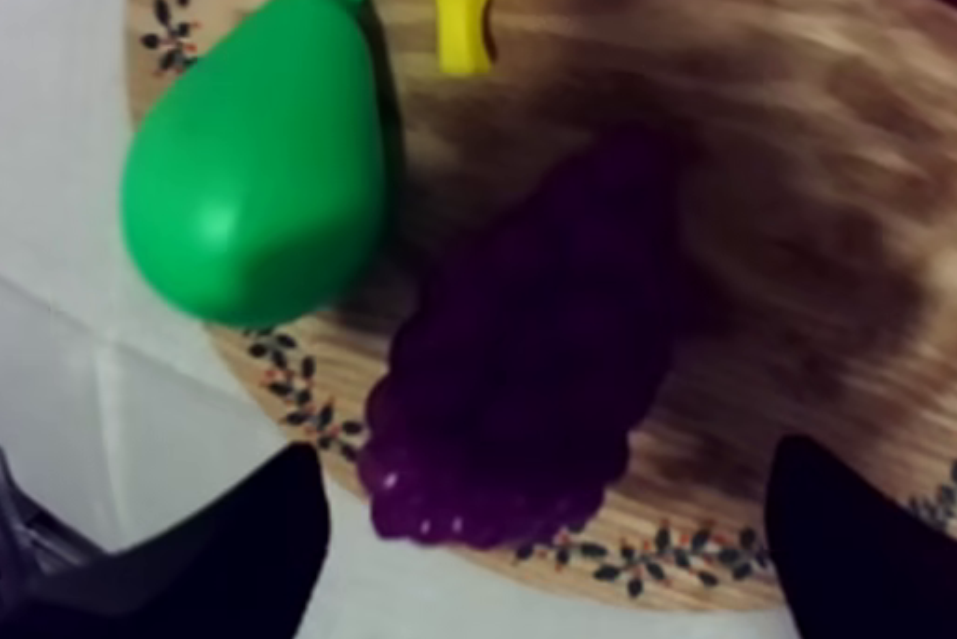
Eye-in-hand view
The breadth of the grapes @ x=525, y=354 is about 0.057 m.
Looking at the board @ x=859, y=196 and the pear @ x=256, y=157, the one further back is the board.
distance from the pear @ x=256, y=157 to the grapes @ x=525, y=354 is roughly 0.070 m
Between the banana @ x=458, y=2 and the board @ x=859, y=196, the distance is 0.102 m.
